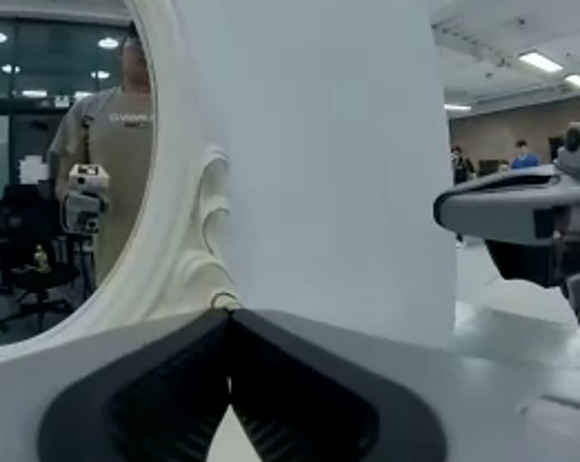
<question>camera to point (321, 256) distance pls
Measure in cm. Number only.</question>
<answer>58.4</answer>
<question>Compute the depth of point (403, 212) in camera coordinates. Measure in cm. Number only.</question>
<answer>69.7</answer>
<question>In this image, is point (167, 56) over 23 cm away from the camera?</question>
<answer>Yep.</answer>
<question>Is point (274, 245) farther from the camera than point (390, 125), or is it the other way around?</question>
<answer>point (390, 125)</answer>
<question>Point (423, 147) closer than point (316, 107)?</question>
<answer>Nope.</answer>
